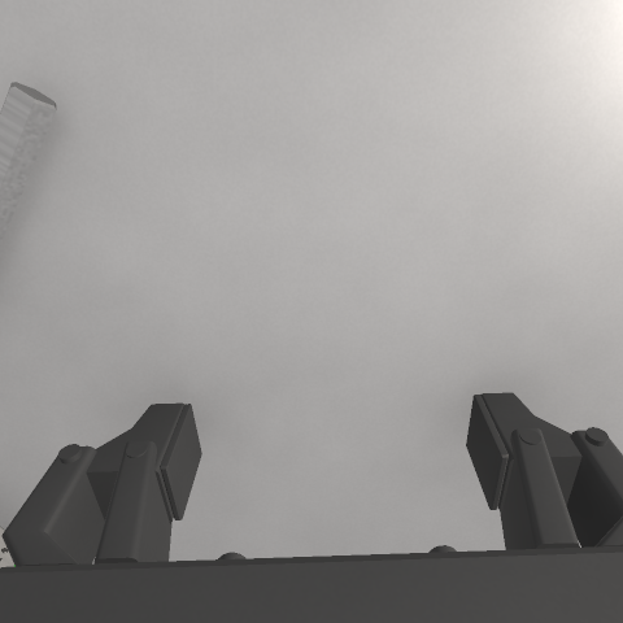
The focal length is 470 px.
After going 30 millimetres forward, am I still short of the spot at pixel 121,114?
No
Say how far the tool tip is from the spot at pixel 109,38.
105 millimetres
Give the two-axis move, ignoring depth, that centers the gripper on the spot at pixel 121,114.
47 millimetres to the left and 77 millimetres up
